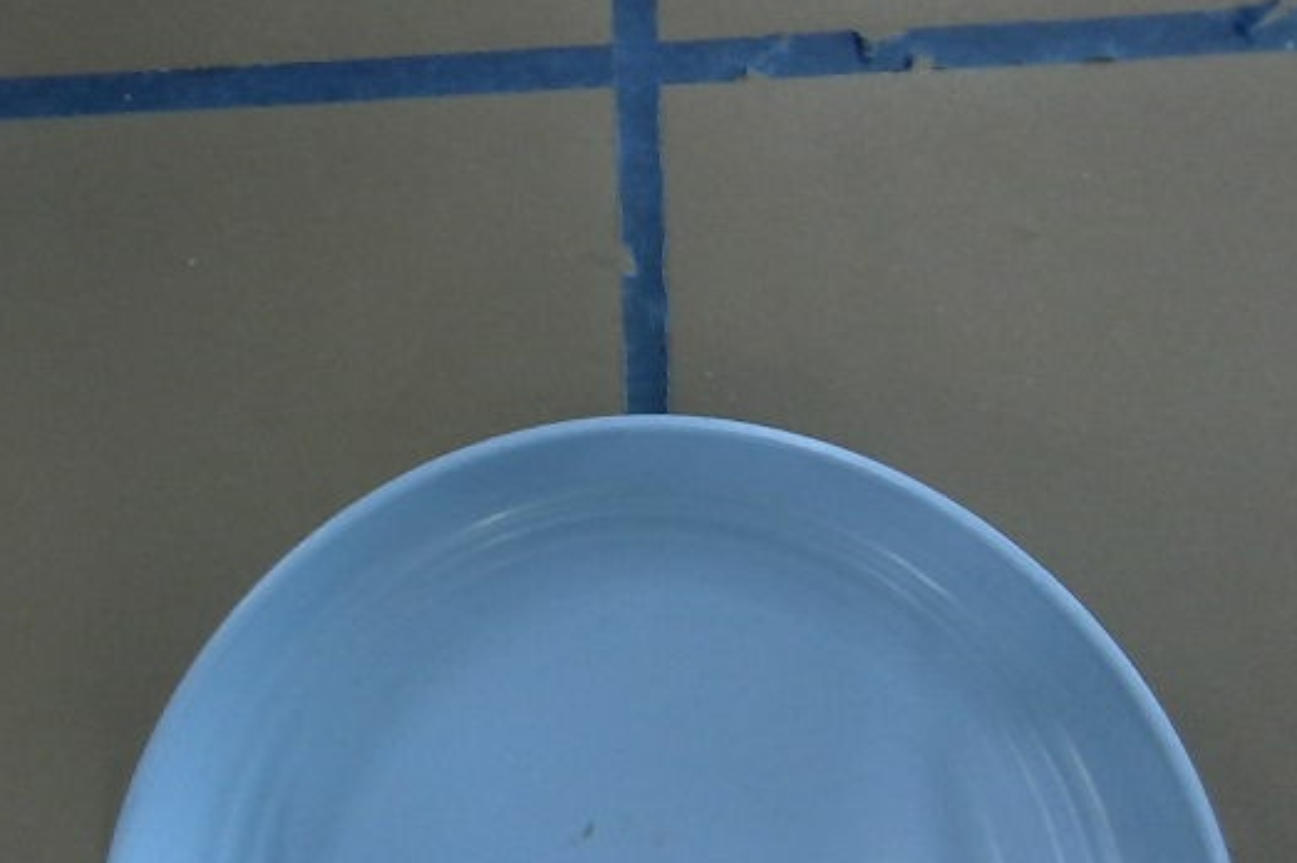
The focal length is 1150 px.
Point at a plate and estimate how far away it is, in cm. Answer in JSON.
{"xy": [613, 683], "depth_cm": 23.1}
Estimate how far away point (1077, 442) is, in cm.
23.3
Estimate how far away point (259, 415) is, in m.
0.246
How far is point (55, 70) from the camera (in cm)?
26.0
